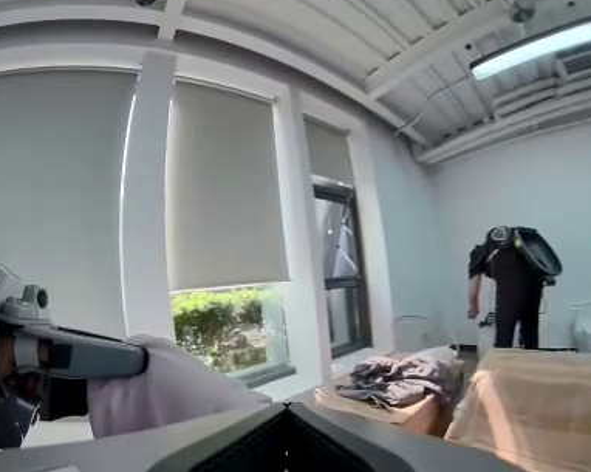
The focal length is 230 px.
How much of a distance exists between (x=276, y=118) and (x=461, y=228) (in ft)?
8.057

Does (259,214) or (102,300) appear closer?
(102,300)

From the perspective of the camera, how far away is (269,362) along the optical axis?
4.900ft

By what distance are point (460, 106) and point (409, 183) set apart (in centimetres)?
112.1

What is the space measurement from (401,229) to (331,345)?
1295 mm

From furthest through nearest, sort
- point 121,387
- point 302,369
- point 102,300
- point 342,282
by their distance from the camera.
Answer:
point 342,282 > point 302,369 > point 102,300 > point 121,387

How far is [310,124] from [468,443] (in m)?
2.331

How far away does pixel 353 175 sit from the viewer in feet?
7.462

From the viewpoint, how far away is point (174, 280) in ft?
3.669

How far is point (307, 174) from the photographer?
1600mm

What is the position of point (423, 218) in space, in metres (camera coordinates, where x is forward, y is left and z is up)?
(2.564, -1.466, 0.241)

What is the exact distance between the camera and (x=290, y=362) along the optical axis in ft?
5.035

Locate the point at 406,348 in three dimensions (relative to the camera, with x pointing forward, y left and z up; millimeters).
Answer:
(1872, -1044, -1006)

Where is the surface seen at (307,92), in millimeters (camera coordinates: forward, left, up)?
(1838, -93, 1174)

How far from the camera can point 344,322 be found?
2.108 metres

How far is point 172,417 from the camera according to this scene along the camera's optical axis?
0.399ft

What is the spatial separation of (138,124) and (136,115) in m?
0.067

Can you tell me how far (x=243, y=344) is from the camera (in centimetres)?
142.7

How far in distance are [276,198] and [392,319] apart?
1367 mm

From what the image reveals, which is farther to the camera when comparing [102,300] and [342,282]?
[342,282]

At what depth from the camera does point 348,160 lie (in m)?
2.296

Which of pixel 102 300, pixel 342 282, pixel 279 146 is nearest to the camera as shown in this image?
pixel 102 300

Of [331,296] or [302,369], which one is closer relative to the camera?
[302,369]
